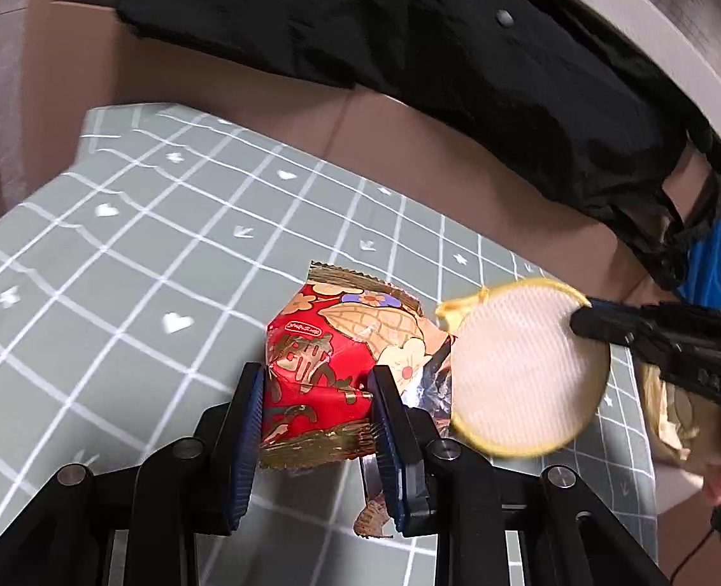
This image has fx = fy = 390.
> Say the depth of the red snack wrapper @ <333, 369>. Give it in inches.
5 inches
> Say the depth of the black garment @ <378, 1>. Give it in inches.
11 inches
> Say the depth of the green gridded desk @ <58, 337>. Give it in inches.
6 inches
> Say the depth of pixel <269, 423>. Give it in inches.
4 inches
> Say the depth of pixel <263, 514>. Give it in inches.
6 inches
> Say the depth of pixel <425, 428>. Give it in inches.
4 inches
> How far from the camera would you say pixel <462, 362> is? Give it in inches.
9 inches
